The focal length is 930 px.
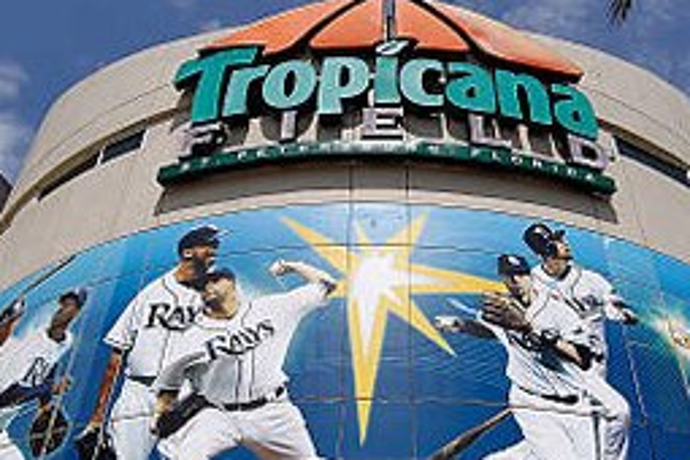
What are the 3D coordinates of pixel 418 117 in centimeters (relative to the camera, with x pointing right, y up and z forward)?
(109, 165, 1357)

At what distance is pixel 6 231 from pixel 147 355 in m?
6.28

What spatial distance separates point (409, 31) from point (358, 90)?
6.01ft

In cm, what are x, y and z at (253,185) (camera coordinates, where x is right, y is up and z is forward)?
(-127, 62, 1302)

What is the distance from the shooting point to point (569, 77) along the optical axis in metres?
14.7

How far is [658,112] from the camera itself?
16147 mm

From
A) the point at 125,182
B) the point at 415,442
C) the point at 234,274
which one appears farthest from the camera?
the point at 125,182

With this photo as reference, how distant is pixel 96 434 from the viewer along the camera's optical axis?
10.6 m

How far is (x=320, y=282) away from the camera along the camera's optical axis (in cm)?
1146

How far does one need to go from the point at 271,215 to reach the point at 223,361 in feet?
7.95

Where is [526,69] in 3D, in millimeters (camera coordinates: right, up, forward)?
(2875, 2543, 14490)

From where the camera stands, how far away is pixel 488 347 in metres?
10.7

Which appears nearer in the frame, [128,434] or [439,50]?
[128,434]

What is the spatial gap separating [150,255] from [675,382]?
691 centimetres

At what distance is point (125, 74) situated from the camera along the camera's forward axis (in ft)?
54.7

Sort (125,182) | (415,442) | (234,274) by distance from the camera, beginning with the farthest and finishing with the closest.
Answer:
(125,182), (234,274), (415,442)

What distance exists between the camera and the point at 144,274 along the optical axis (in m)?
12.2

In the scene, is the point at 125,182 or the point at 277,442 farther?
the point at 125,182

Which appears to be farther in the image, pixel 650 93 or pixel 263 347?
pixel 650 93

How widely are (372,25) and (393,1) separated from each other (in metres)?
0.98

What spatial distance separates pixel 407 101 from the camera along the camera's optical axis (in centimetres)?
1344

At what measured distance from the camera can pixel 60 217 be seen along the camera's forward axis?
1453 centimetres

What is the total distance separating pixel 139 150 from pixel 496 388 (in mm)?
7225
